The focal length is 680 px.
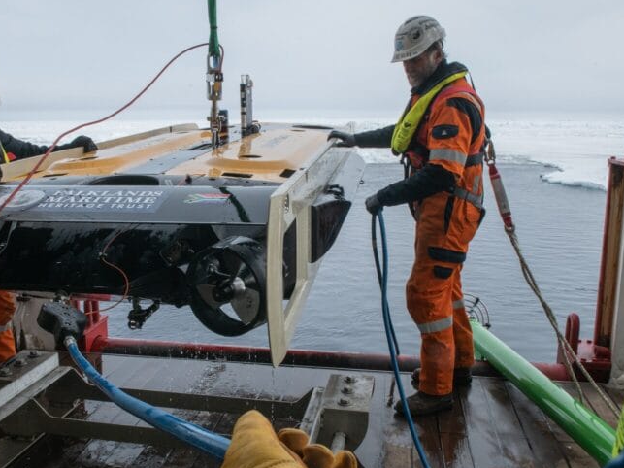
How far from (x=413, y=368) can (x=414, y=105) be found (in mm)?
1434

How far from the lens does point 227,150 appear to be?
120 inches

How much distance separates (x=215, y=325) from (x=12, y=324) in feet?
7.40

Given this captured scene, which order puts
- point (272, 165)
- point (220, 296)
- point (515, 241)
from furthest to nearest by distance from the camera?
point (515, 241), point (272, 165), point (220, 296)

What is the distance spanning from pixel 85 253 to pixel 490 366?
95.6 inches

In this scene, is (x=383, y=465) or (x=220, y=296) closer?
(x=220, y=296)

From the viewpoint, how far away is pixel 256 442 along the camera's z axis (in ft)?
3.39

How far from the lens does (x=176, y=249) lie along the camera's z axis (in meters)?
2.17

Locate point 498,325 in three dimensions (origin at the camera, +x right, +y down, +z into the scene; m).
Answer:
(1.47, 0.73, 5.58)

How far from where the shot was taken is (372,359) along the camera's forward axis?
393 centimetres

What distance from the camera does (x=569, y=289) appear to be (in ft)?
20.9

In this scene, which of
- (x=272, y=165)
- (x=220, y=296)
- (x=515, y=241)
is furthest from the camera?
(x=515, y=241)

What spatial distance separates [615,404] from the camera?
3.46m

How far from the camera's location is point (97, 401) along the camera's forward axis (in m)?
3.33

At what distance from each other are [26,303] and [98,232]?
73.0 inches

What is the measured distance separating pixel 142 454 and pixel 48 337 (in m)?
1.44

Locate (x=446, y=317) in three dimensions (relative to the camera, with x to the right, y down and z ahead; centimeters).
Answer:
(62, 39, 324)

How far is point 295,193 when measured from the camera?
2151 mm

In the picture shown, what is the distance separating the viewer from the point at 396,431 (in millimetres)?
3094

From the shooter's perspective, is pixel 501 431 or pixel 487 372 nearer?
pixel 501 431

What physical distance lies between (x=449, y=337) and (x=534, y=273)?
3996 millimetres

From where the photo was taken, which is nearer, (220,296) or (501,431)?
(220,296)

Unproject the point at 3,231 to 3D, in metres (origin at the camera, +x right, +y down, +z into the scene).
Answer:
(-1.02, -0.01, 2.18)
